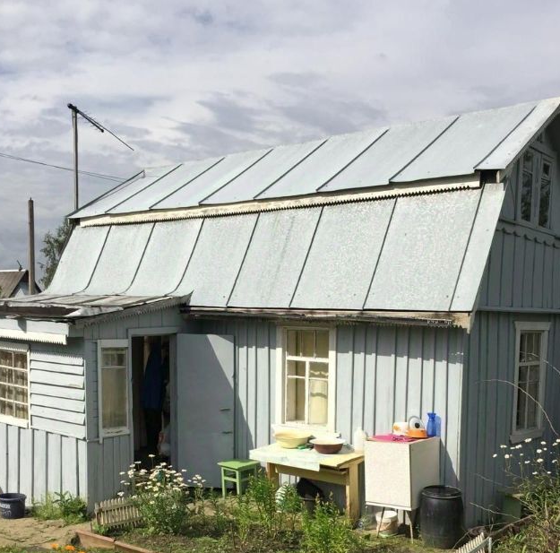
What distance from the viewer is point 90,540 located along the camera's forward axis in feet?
27.6

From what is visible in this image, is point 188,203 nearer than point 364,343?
No

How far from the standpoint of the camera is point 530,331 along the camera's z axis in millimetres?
10525

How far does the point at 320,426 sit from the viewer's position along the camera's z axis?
9868 mm

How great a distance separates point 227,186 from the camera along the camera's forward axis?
1243 cm

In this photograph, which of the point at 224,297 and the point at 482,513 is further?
the point at 224,297

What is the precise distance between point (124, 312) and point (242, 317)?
174 centimetres

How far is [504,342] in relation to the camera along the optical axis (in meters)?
9.70

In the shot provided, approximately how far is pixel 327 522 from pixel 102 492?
152 inches

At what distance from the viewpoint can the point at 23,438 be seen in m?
10.5

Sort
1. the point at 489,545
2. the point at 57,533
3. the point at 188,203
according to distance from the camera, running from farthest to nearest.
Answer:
the point at 188,203 → the point at 57,533 → the point at 489,545

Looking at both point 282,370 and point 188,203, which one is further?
point 188,203

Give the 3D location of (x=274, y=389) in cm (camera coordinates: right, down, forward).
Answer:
(-8, 167, 1028)

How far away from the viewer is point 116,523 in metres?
8.67

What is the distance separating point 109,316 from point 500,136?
601 centimetres

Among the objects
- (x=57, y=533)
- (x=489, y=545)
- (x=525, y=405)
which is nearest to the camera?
(x=489, y=545)

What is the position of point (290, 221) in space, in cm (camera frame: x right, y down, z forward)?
(17, -85, 1087)

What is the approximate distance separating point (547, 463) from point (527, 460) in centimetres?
84

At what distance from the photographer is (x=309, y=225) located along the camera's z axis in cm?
1058

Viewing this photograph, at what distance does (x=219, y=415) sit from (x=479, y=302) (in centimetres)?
429

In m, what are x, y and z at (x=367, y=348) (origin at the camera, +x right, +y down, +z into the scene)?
(1.18, 0.97, 9.34)

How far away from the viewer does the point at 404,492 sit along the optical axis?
27.1 feet

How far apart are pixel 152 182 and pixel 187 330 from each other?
464 centimetres
